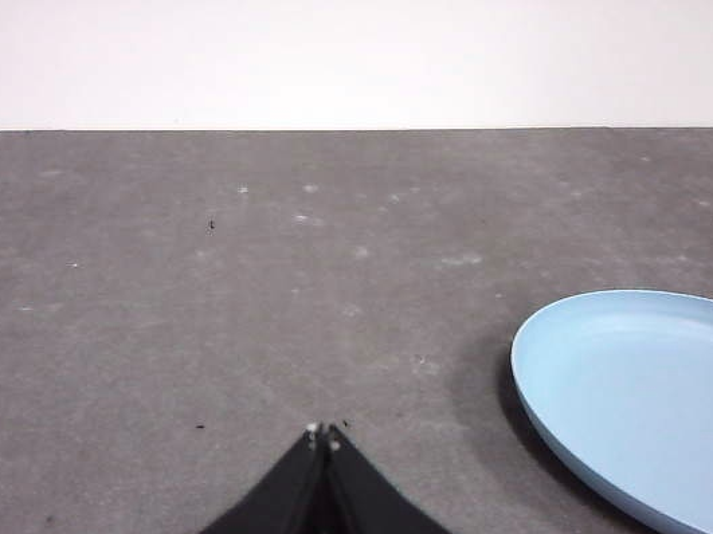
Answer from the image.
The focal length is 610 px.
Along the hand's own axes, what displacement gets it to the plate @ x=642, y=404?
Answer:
right by 6.6 in, down by 3.2 in and forward by 6.8 in
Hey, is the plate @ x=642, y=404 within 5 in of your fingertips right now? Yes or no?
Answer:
no
